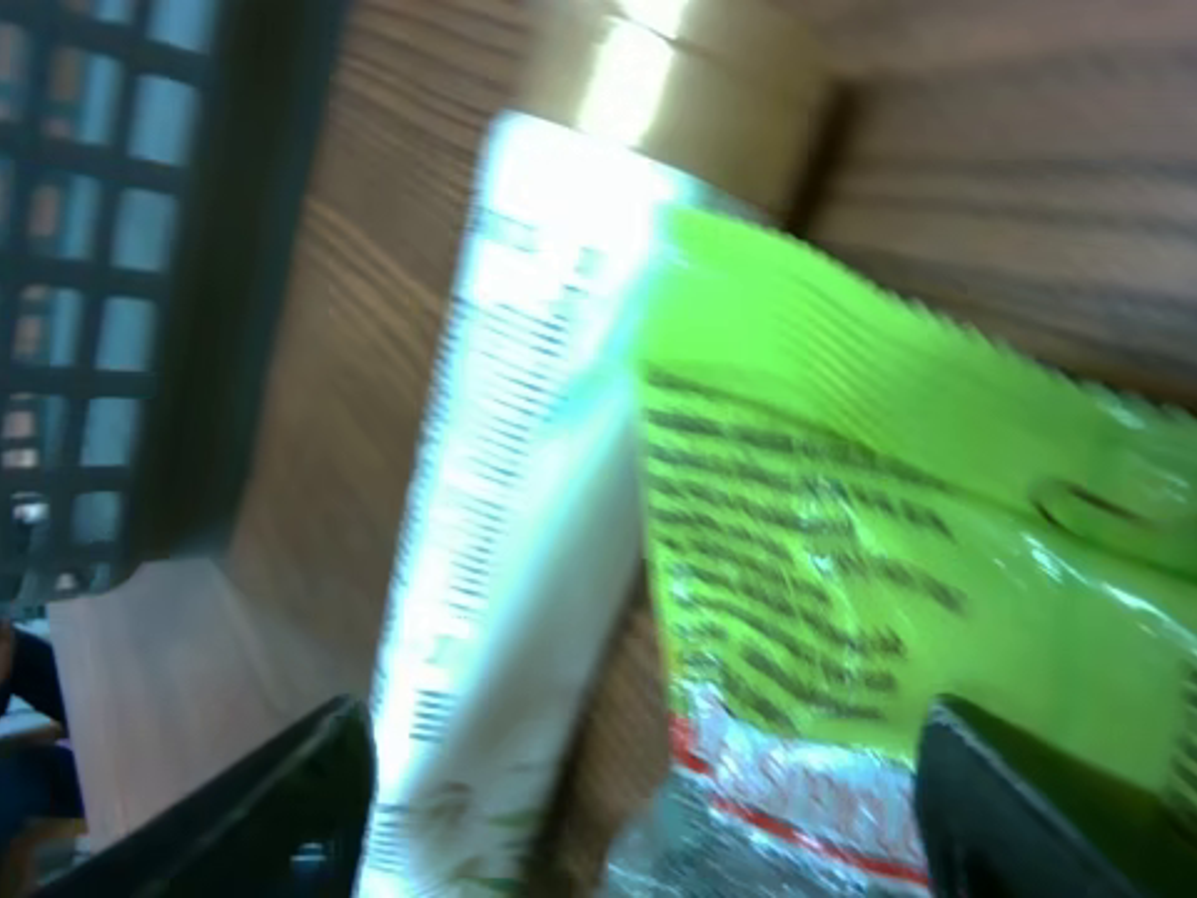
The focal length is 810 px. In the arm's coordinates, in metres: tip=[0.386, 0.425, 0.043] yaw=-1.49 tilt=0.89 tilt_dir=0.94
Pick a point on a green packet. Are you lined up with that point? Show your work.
Green packet: pixel (966, 527)
Spot straight below the gripper: (777, 705)
Error right in the picture ≈ 0.026 m
Error up in the picture ≈ 0.026 m
Picture right, in the arm's axes = (cos(yaw), sin(yaw)) = (cos(-1.49), sin(-1.49)) = (0.081, -0.997)
Picture up, in the arm's axes = (-sin(yaw), cos(yaw)) = (0.997, 0.081)
Move = error right × picture right + error up × picture up = 0.026 × (0.081, -0.997) + 0.026 × (0.997, 0.081) = (0.028, -0.024) m
Goal = tip + move = (0.386, 0.425) + (0.028, -0.024) = (0.414, 0.401) m
Length of the move = √(0.028² + (-0.024)²) = 0.037 m
Lined up (within 0.02 m)? 0.037 ≥ 0.02, so no
